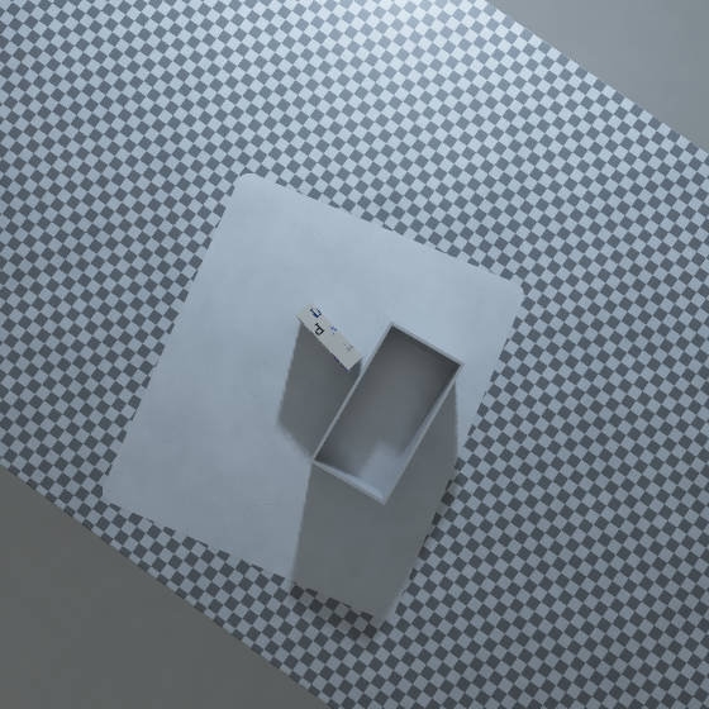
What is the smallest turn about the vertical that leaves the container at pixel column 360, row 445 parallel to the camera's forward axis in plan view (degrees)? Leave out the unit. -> 28
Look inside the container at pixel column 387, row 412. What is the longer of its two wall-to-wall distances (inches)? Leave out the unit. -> 6
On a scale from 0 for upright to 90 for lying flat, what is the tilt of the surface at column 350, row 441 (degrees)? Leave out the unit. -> 90
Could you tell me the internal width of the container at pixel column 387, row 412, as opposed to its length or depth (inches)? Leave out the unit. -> 3
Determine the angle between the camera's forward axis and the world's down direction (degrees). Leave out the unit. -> 3
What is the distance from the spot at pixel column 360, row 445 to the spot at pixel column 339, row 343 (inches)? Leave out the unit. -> 5
